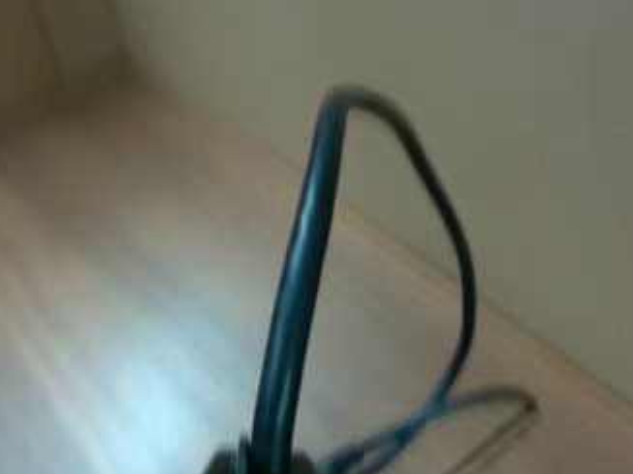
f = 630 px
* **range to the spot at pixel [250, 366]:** 60 centimetres
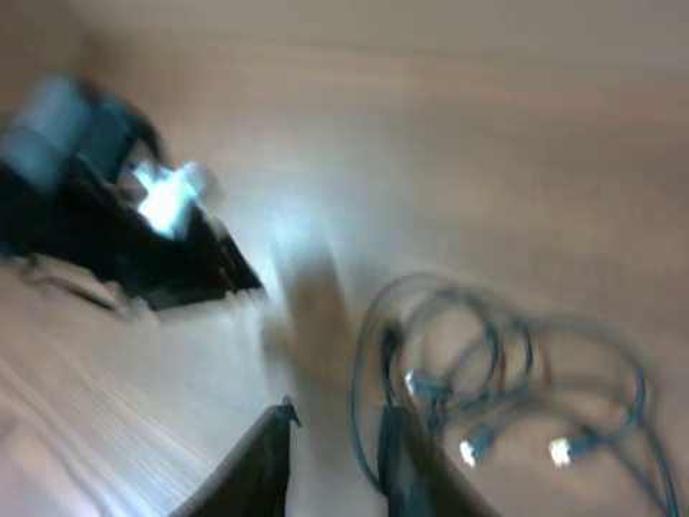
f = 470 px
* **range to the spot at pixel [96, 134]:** 32 centimetres
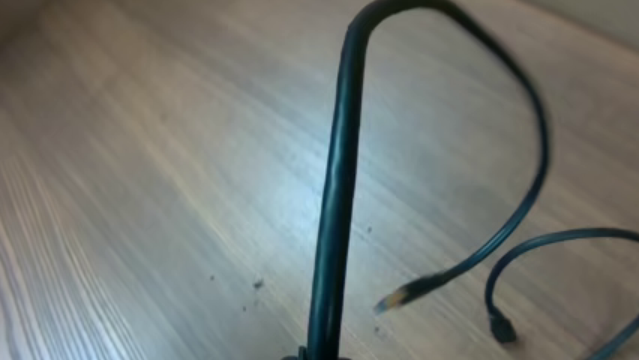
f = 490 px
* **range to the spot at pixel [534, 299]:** 37 centimetres
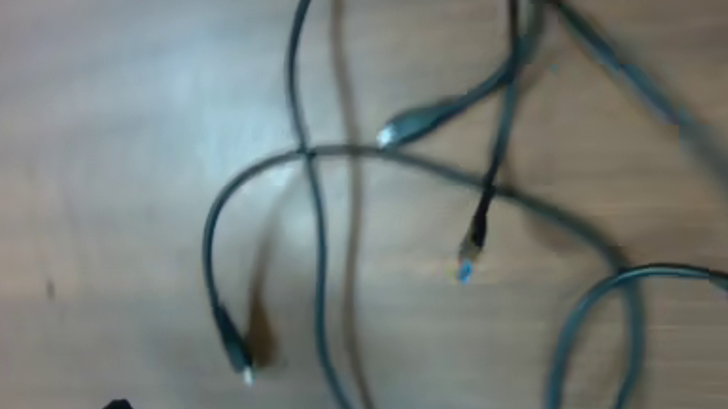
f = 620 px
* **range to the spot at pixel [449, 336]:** 34 centimetres
